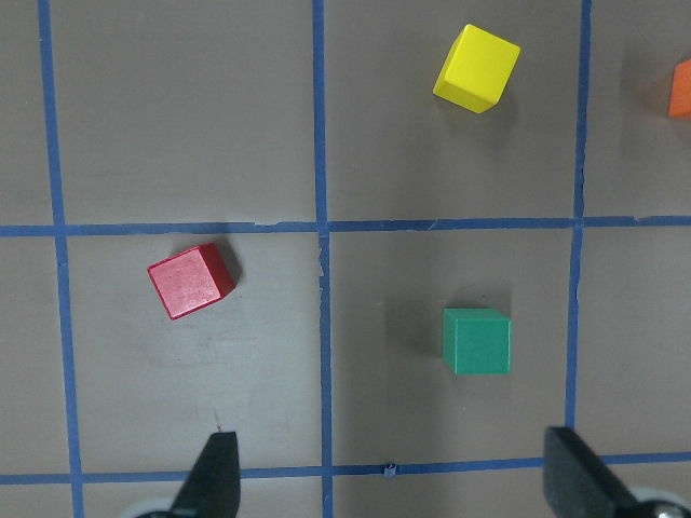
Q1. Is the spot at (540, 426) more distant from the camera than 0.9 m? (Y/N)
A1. N

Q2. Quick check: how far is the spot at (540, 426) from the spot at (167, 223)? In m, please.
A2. Around 0.407 m

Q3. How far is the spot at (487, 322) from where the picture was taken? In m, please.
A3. Around 0.428 m

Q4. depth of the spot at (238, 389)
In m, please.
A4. Around 0.476 m

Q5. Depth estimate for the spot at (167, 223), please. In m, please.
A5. Around 0.457 m

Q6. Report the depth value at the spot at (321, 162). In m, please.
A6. Around 0.456 m

